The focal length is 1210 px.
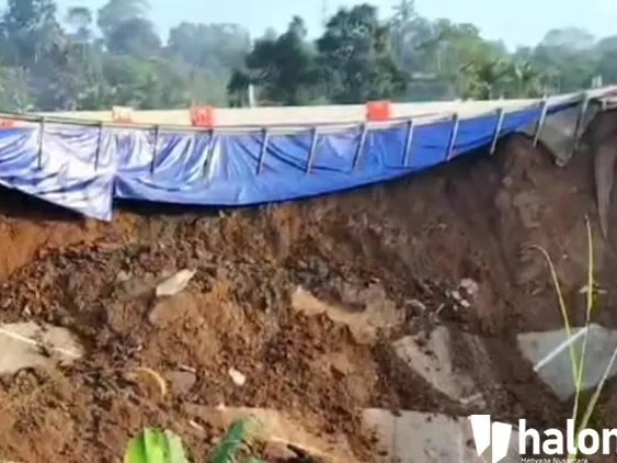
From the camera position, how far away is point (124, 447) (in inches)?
347

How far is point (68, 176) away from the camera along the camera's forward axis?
37.8 feet

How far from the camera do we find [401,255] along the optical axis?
39.0 feet

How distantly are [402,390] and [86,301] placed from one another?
295 cm

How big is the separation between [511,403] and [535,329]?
92 centimetres

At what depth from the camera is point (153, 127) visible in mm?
11935

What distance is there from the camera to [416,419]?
10.2 m

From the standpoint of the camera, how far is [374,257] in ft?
39.3

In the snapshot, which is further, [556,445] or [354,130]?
[354,130]

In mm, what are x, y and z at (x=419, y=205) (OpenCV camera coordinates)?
(1119, -260, 12304)

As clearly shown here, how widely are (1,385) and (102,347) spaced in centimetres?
119

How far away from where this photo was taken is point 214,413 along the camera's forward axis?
9.70m

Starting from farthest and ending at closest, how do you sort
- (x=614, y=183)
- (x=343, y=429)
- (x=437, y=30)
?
(x=437, y=30), (x=614, y=183), (x=343, y=429)

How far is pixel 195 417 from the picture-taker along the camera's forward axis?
9509mm

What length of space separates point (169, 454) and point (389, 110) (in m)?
10.6

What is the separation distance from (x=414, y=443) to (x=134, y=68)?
3182 cm

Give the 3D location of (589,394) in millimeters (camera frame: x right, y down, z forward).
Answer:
(2408, 1397, 10476)

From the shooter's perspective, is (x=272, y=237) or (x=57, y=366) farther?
(x=272, y=237)

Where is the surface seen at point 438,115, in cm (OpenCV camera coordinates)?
(135, -119, 1257)

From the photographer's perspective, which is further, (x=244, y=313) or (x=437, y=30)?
(x=437, y=30)

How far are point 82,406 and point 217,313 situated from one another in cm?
203

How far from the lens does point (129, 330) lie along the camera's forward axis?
10.5 metres

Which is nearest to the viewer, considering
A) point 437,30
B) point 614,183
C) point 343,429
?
point 343,429
